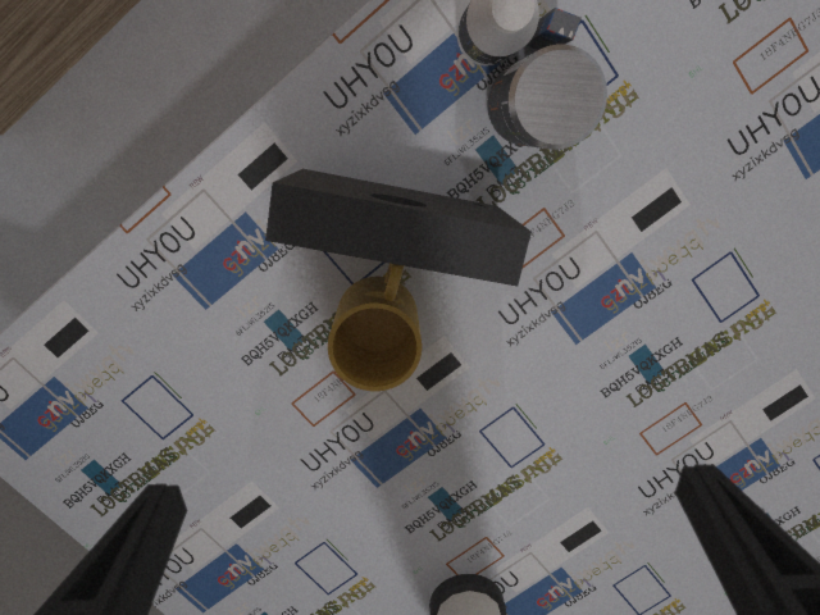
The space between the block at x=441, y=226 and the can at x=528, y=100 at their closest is 6 centimeters.
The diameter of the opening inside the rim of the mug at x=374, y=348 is 7 centimeters.
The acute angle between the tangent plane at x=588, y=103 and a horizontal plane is 0°.
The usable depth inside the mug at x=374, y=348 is 9 centimeters.
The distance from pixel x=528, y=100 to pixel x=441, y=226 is 11 centimeters.
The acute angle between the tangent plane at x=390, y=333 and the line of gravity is 90°.
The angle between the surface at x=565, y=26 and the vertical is 90°.
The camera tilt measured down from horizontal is 73°.
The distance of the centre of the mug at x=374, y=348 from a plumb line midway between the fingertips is 12 centimeters.
